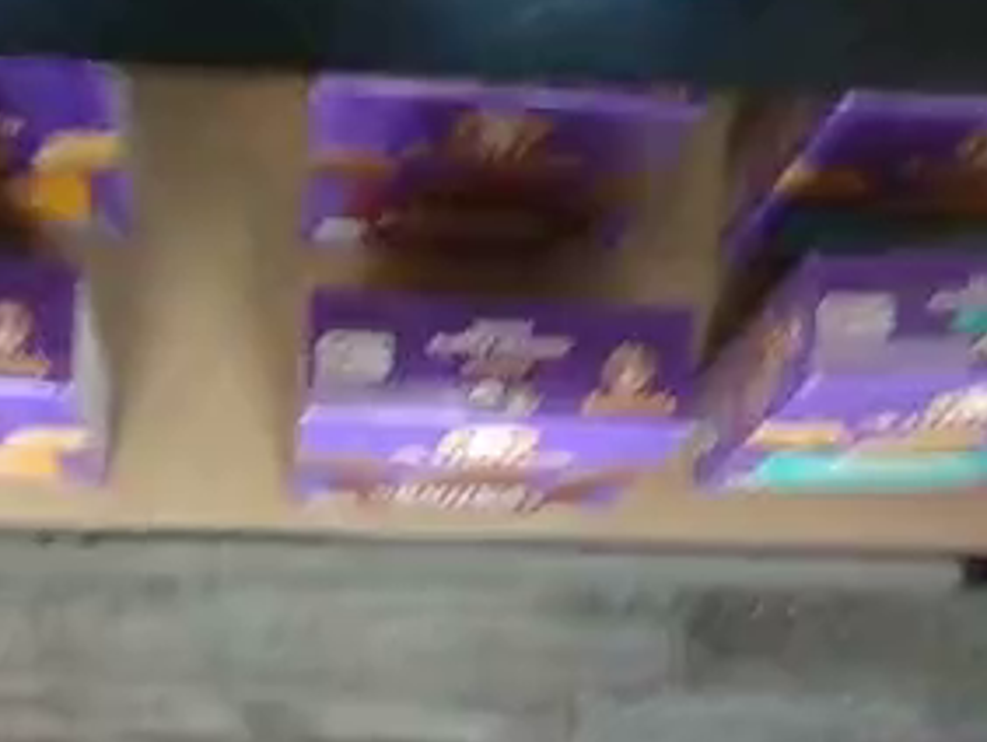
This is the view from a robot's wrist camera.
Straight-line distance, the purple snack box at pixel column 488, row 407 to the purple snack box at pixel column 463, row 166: 135 mm.
